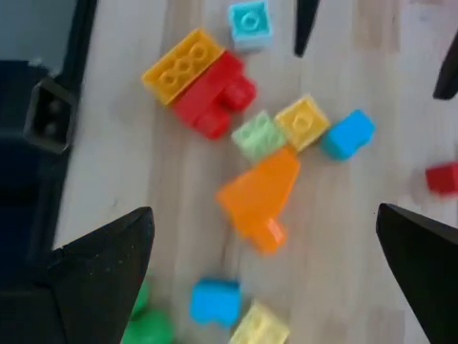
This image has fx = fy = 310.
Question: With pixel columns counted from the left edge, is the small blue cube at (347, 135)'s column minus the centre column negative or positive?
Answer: positive

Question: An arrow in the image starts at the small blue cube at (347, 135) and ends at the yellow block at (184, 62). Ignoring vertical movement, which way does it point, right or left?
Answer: left

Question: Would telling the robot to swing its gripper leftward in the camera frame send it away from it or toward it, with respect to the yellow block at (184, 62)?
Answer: toward it

